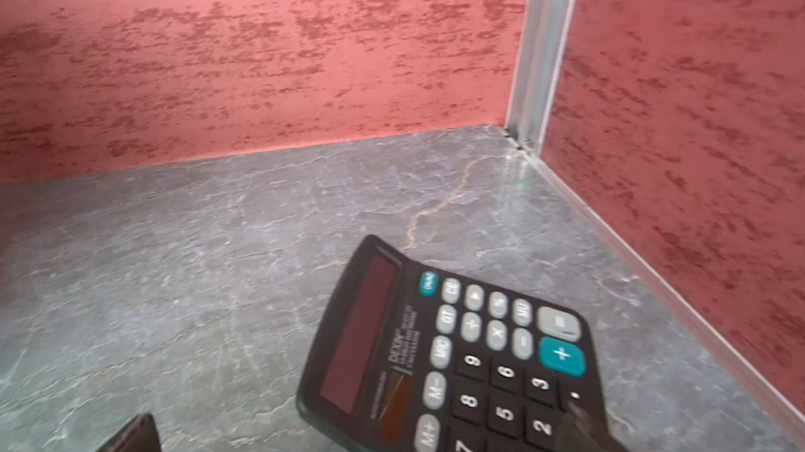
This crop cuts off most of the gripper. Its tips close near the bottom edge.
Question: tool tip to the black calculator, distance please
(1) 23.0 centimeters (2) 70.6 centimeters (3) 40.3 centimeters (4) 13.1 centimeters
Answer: 4

